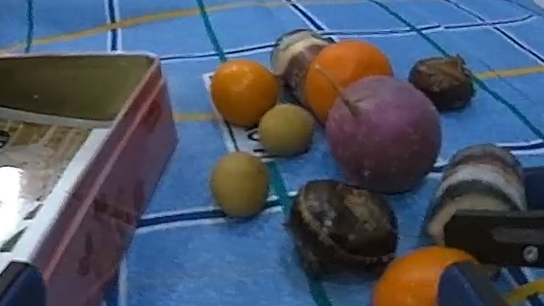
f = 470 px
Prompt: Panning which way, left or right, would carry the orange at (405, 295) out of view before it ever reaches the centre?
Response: left

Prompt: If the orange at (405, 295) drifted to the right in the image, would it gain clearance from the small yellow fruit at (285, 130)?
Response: yes

